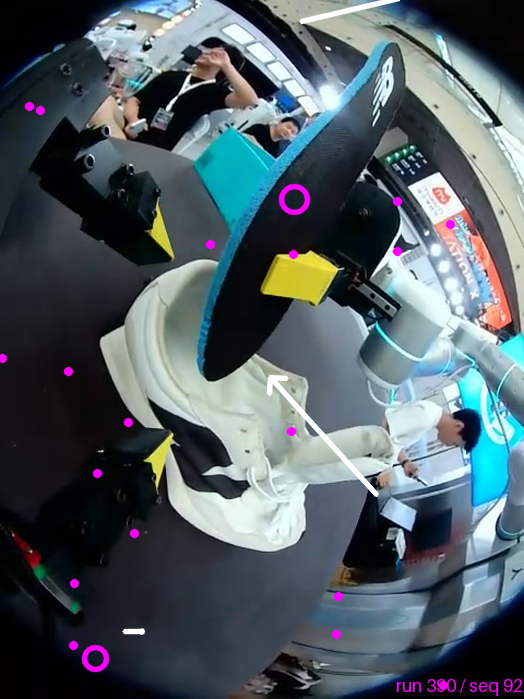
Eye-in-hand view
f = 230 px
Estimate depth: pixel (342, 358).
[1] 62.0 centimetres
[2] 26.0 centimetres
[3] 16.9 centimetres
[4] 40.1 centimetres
1
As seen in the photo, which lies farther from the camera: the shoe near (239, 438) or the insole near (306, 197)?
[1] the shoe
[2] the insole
1
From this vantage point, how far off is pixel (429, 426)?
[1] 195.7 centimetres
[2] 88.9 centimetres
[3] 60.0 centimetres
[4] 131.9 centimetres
2
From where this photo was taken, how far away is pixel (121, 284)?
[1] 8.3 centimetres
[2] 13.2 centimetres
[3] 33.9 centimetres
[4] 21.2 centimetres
4
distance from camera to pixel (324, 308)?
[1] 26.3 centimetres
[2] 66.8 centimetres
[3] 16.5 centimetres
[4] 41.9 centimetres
2
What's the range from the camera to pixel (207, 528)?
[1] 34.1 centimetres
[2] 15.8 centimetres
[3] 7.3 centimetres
2
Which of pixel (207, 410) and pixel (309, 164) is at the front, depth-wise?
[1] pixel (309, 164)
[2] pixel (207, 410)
1
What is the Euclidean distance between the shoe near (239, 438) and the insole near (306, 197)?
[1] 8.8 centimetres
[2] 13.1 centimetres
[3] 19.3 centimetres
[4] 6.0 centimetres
2
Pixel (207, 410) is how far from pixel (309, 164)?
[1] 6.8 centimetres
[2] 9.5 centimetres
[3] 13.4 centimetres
3
